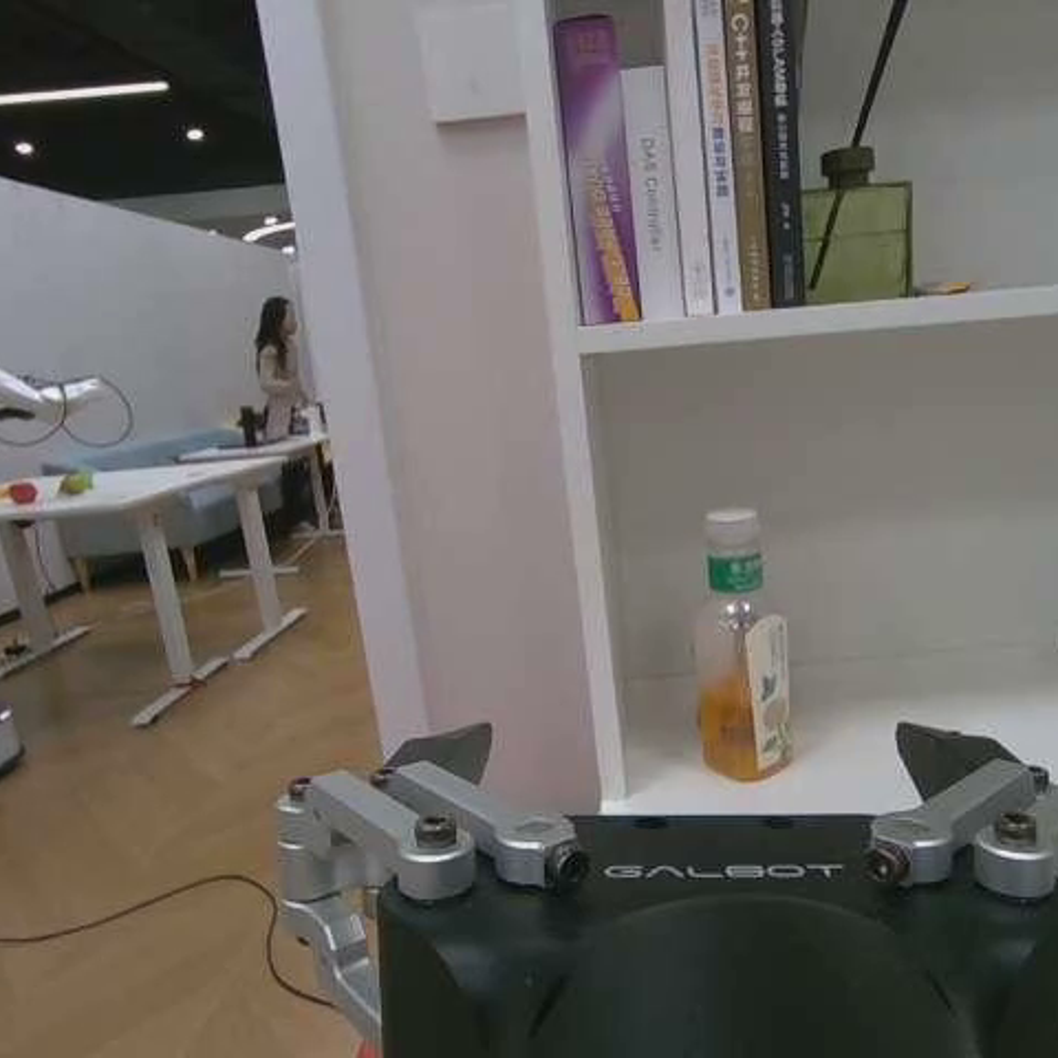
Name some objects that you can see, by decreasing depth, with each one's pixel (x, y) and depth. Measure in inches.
1. blue sofa: [206, 514]; 182.4 in
2. white table: [307, 448]; 172.5 in
3. green glass diffuser bottle: [858, 247]; 26.3 in
4. black book: [794, 263]; 24.1 in
5. white book: [649, 148]; 23.5 in
6. white book: [719, 100]; 23.0 in
7. purple book: [587, 56]; 23.0 in
8. brown book: [741, 40]; 22.7 in
9. white book: [679, 34]; 22.6 in

